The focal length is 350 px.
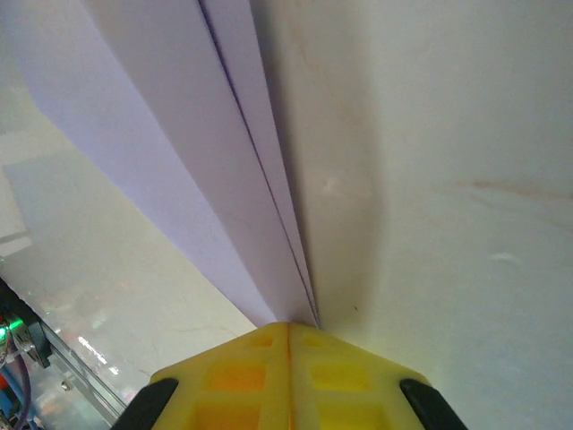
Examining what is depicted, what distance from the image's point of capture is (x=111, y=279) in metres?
0.157

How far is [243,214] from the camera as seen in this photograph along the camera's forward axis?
85mm

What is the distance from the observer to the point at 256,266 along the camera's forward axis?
3.56 inches

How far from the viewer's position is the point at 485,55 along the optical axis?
4.6 centimetres

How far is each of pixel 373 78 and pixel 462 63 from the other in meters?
0.013

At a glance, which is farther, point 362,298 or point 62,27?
point 62,27

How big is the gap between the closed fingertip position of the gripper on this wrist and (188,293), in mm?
43

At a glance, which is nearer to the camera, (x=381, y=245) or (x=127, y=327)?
(x=381, y=245)

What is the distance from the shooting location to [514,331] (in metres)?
0.058

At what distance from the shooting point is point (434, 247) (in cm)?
6.1

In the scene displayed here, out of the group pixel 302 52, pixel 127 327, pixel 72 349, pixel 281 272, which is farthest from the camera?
pixel 72 349

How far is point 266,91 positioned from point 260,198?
23 millimetres

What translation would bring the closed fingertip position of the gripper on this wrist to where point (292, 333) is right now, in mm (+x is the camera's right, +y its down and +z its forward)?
(0, -6, -11)

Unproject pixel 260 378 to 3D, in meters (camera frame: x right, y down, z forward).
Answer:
(-0.005, 0.033, 0.071)

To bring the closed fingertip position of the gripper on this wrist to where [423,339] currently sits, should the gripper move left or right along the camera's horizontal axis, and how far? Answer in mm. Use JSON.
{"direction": "right", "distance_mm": 26}

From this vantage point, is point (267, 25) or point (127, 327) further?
point (127, 327)

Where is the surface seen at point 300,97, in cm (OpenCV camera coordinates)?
(0.3, -2.2, 6.4)

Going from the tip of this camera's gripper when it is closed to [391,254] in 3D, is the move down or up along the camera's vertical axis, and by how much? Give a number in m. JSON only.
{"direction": "up", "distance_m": 0.026}

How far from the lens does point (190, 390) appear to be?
0.060 m

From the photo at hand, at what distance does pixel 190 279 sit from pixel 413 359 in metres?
0.072

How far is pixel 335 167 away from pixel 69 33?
8.7cm

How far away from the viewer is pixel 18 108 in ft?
0.471

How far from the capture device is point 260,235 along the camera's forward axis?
0.276ft

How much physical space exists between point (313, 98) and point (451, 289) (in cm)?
4.2

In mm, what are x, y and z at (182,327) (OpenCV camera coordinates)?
(-39, 42, 133)

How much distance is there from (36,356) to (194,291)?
0.316m

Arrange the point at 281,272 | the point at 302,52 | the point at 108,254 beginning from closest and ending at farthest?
1. the point at 302,52
2. the point at 281,272
3. the point at 108,254
